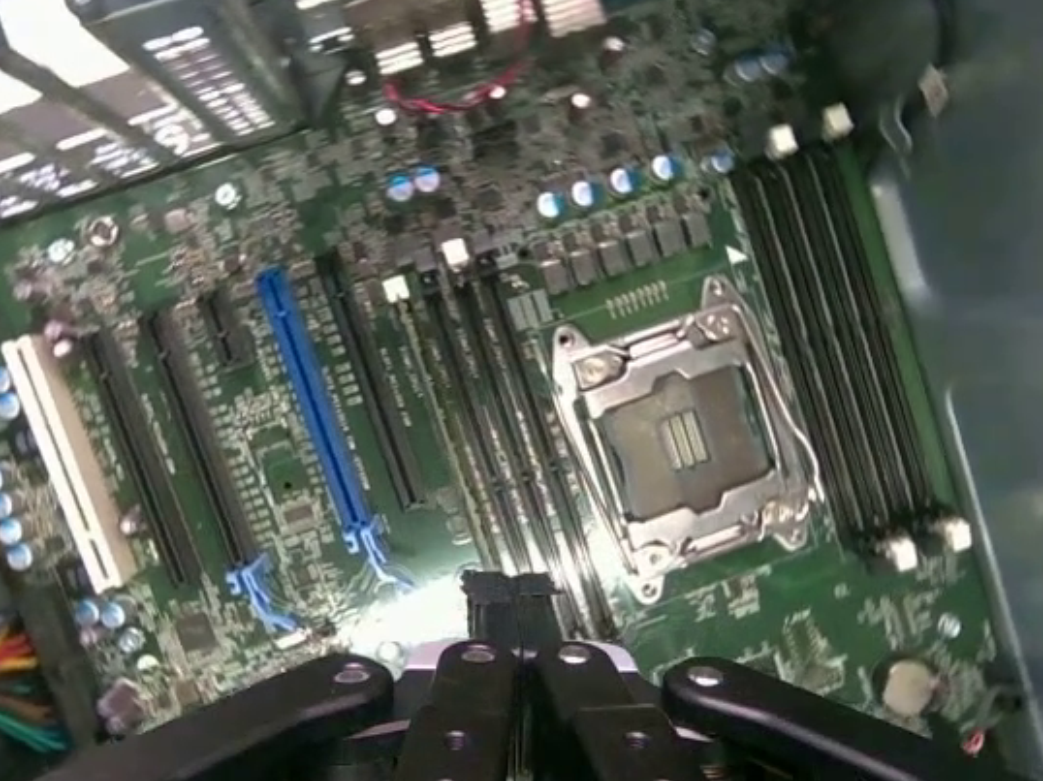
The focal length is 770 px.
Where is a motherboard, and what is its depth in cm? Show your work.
Position in the image: (574, 332)
Endpoints: (10, 569), (900, 309)
Span in pixels = √((900 - 10)² + (569 - 309)²) = 927 px
True span ≈ 31.6 cm
Distance = focal length · true span / span in pixels = 770 · 31.6 / 927 = 26.2 cm
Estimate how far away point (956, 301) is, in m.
0.250
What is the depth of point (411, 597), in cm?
26.5
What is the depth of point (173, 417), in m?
0.254
